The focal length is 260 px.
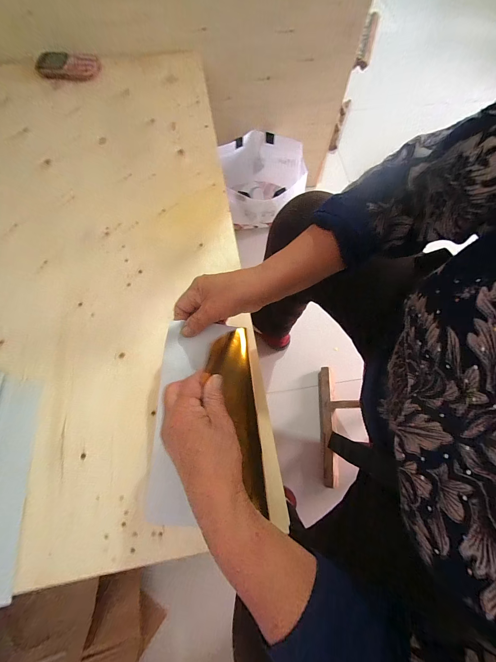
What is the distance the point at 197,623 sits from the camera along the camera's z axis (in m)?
0.619

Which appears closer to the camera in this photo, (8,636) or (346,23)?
(8,636)

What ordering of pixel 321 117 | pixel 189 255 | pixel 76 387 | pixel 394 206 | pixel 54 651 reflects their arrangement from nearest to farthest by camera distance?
pixel 394 206 < pixel 76 387 < pixel 189 255 < pixel 54 651 < pixel 321 117

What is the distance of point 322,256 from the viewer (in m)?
0.287

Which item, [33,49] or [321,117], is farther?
[321,117]

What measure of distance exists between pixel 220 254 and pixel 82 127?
419 millimetres

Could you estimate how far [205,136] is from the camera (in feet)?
1.763

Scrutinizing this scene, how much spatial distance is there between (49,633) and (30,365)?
2.000ft

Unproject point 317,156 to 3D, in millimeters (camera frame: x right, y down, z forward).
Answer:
(255, -636, 950)

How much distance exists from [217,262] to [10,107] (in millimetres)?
588

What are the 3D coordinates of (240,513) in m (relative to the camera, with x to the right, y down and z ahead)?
(-0.006, 0.143, 0.205)

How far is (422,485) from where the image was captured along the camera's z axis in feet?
0.662

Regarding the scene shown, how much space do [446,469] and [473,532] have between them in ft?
0.119

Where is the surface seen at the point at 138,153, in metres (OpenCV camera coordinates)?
(-0.220, -0.355, 0.524)

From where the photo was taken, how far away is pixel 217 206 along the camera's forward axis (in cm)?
48.2

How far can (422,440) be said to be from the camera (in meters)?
0.212

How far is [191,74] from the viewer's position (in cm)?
62.9

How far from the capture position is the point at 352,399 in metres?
0.705

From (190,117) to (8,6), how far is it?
457 millimetres

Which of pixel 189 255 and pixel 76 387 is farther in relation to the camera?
pixel 189 255

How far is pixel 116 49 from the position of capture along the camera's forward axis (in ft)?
2.112

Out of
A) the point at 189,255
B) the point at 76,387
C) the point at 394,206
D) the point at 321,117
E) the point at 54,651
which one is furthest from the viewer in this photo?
the point at 321,117

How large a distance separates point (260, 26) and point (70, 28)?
0.443m
